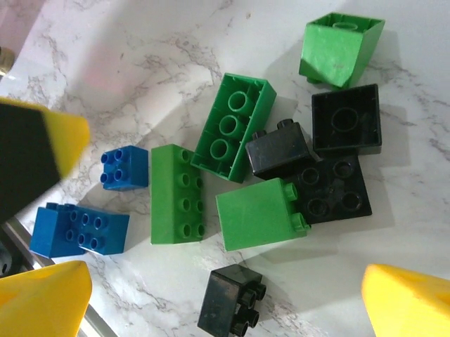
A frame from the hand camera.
**Question:** After applying np.flipud to the image, which would appear lower, the long green lego @ (244, 101) or the green brick @ (177, 182)?
**Answer:** the long green lego

**Question:** In a NumPy image array indexed as img[row, col] with row 0 at the top, is the row index of the long green lego @ (244, 101) smaller than that of the green brick @ (177, 182)?
**Answer:** yes

